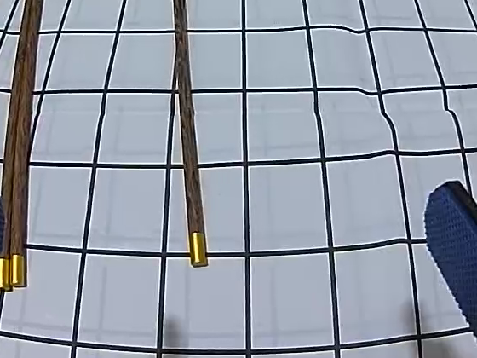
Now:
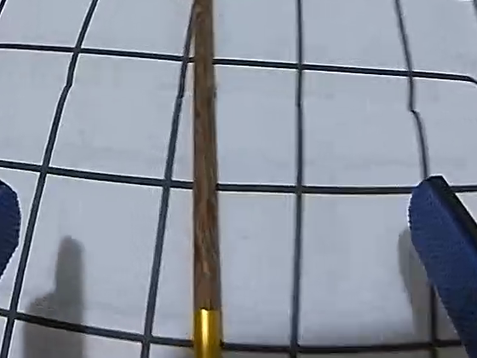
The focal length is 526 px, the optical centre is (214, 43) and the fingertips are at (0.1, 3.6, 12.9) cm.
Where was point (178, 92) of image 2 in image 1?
[170, 112]
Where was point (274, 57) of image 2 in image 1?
[229, 86]
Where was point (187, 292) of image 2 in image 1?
[184, 226]
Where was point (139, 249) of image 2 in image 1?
[155, 204]
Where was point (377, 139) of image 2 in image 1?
[294, 131]
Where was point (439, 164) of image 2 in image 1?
[331, 145]
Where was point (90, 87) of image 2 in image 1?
[116, 113]
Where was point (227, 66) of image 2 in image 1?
[199, 94]
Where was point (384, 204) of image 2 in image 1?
[298, 169]
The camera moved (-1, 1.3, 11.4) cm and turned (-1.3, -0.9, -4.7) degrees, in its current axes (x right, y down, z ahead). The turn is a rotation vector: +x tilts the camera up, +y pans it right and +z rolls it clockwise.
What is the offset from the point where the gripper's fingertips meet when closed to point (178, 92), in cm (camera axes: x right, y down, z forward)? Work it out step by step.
Match in image 1: (170, 112)
Lens distortion: small
Corrected for the turn = (170, 112) rotated by (1.3, 0.9, 4.7) degrees = (173, 96)
Disparity in x = 173 - 178 = -5 px, too small to triangulate
Depth by eye ≈ 17.6 cm
Right of the camera = (x - centre x) × depth / focal length = (178 - 214) × 17.6 / 526 = -1.2 cm
Down from the camera = (y - centre y) × depth / focal length = (92 - 43) × 17.6 / 526 = 1.6 cm
From the fingertips = (right, down, depth) - fingertips = (-1.2, 1.6, 17.6) - (0.1, 3.6, 12.9) = (-1.3, -2.0, 4.7) cm
Between the fingers? no
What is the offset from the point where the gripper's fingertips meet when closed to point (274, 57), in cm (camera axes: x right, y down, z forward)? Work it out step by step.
Match in image 1: (229, 86)
Lens distortion: small
Corrected for the turn = (229, 86) rotated by (1.3, 0.9, 4.7) degrees = (234, 75)
Disparity in x = 234 - 274 = -40 px
Pixels from centre = 234 - 214 = 20 px
Depth = (focal length × move right - pixels from centre × move ahead) / disparity = (526 × (-1) - 20 × 11.4) / (-40) = (-526 - 228) / (-40) = -754 / (-40) = 18.9 cm
Right of the camera = (x - centre x) × depth / focal length = (274 - 214) × 18.9 / 526 = 2.2 cm
Down from the camera = (y - centre y) × depth / focal length = (57 - 43) × 18.9 / 526 = 0.5 cm
From the fingertips = (right, down, depth) - fingertips = (2.2, 0.5, 18.9) - (0.1, 3.6, 12.9) = (2.1, -3.1, 6.0) cm
Between the fingers? no
